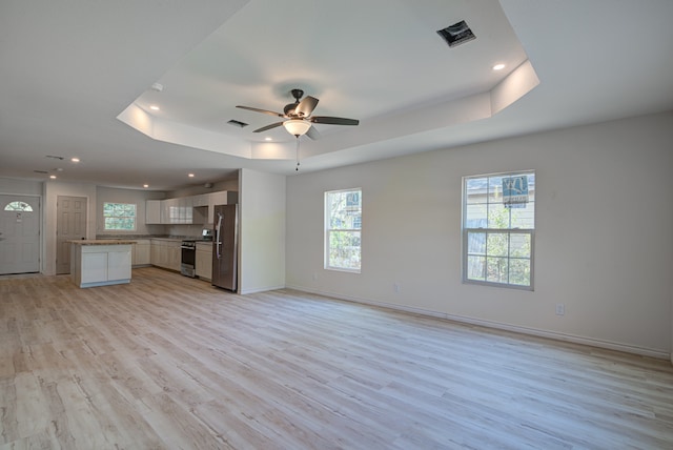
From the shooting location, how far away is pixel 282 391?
8.20ft

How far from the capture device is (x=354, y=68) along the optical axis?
9.37 feet

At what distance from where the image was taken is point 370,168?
17.7 ft

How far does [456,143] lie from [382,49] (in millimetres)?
2131

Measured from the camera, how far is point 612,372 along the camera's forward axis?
285 centimetres

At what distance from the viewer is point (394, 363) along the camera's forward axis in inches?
119

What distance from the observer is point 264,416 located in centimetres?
216

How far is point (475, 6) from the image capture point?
2.04 m

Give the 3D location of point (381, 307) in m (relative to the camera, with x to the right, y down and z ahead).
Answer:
(0.73, 1.34, 5.15)

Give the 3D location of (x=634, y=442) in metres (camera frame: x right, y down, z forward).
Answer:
(1.82, 1.33, 1.94)

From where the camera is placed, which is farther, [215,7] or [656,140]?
[656,140]

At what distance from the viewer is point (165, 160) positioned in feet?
18.0

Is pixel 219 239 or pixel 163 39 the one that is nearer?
pixel 163 39

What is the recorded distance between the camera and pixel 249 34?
2.33 meters

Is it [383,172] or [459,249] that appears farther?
[383,172]

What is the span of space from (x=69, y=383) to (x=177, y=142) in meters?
3.05

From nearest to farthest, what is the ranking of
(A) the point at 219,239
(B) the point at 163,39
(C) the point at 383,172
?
(B) the point at 163,39 → (C) the point at 383,172 → (A) the point at 219,239

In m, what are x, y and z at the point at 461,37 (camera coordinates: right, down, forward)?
(0.93, -1.41, 2.37)

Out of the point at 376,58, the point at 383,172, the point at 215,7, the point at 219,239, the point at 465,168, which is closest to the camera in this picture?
the point at 215,7

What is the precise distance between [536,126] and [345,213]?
322 centimetres

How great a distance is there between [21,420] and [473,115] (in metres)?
4.52

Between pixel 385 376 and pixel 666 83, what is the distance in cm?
334

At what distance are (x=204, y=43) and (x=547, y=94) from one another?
288 centimetres
